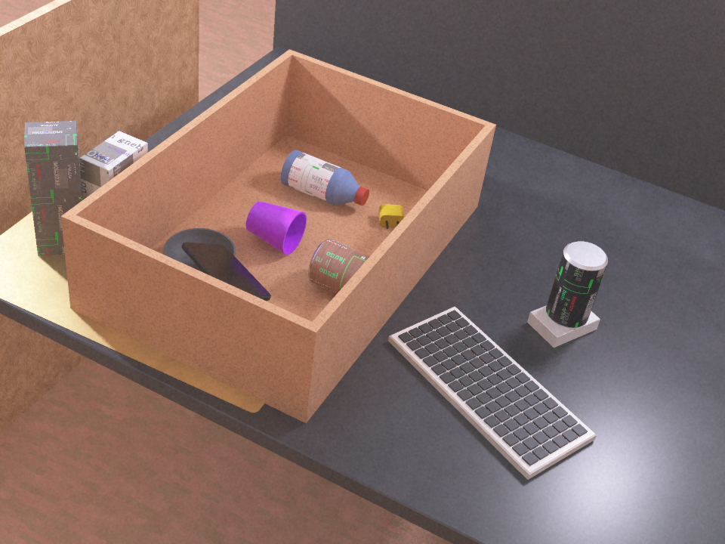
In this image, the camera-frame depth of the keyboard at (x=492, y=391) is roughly 1.43 metres.
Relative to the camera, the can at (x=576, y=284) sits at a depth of 1.48 metres.
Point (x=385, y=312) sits 1.51 metres from the camera.
